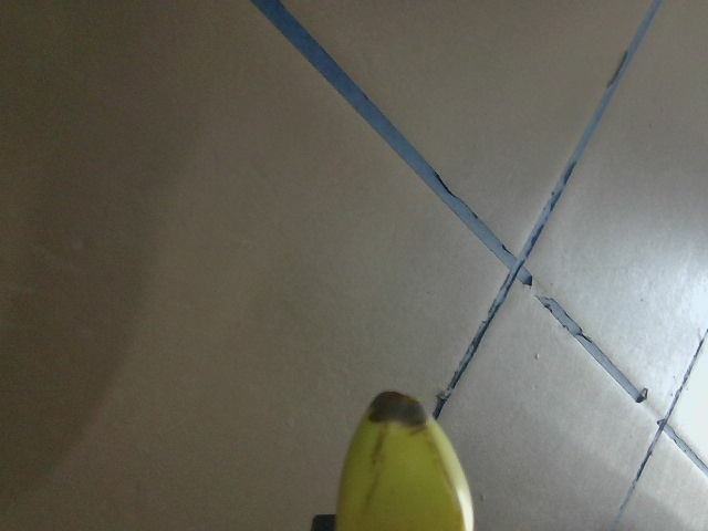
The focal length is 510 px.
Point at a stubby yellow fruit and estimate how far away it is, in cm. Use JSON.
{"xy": [404, 481], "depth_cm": 11.3}
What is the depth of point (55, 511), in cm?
23.5
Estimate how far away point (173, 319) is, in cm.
24.6
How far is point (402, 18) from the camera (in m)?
0.280
